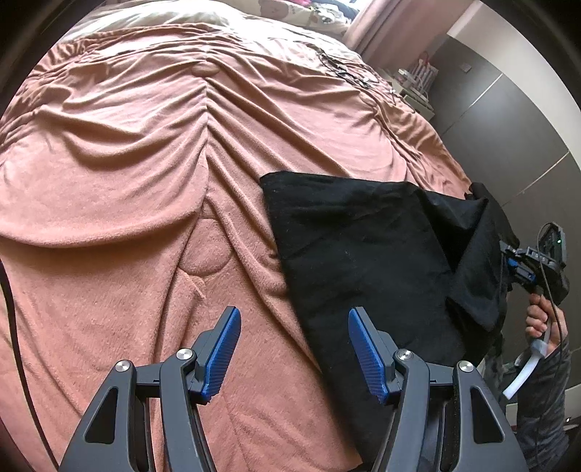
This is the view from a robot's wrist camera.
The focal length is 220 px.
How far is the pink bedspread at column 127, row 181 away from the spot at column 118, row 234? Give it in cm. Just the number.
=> 6.4
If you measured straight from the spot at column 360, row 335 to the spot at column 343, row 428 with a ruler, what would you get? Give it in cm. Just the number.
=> 11.9
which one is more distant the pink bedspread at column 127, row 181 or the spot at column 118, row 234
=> pink bedspread at column 127, row 181
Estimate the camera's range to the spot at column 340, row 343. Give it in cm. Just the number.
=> 15.7
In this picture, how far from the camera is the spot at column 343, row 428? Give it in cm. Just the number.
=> 13.9
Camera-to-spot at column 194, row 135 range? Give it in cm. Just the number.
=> 21.8
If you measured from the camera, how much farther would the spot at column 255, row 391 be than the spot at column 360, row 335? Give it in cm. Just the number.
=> 4.4
